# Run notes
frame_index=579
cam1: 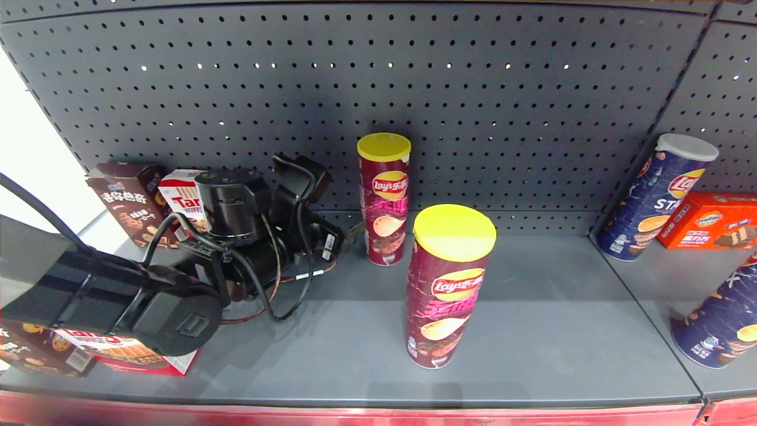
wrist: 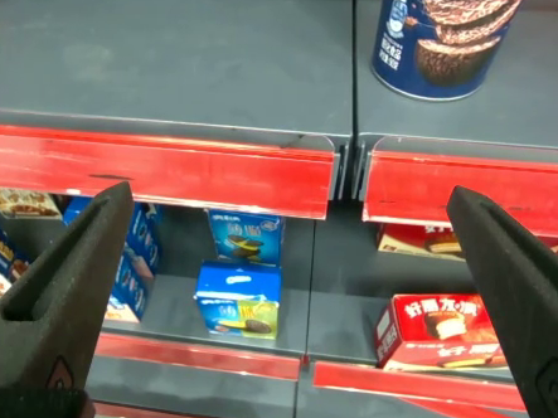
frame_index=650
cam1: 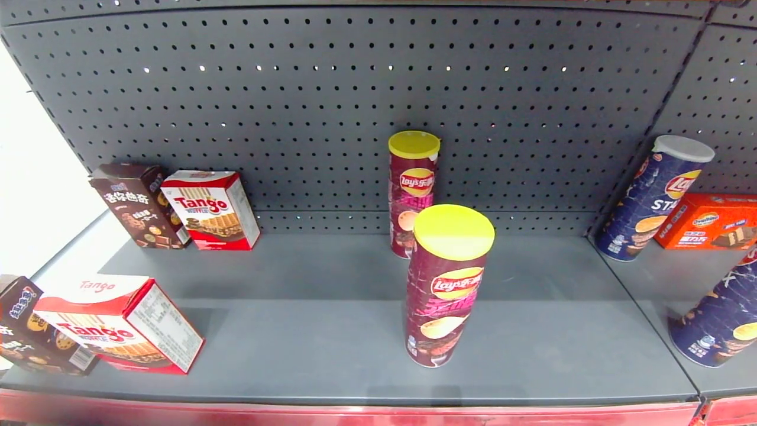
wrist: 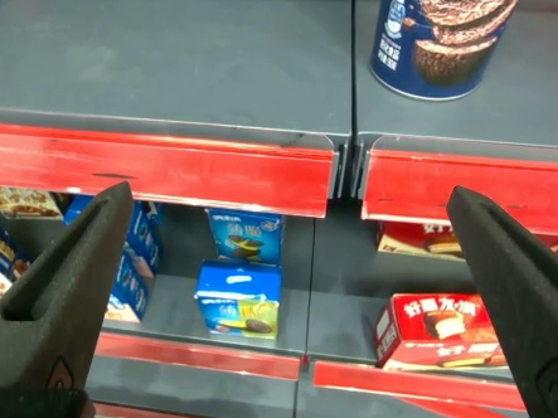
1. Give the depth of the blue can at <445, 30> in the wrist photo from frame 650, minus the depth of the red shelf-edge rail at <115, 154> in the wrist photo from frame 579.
-34 mm.
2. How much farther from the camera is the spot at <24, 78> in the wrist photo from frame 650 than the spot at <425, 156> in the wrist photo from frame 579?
46 mm.
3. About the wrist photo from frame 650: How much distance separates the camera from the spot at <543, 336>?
About 82 mm.
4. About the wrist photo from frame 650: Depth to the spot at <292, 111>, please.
About 238 mm.
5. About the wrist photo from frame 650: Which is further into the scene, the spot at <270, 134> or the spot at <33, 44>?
The spot at <33, 44>.
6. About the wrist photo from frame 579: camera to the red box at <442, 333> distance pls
About 456 mm.
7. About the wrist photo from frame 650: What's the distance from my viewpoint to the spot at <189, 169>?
About 241 mm.
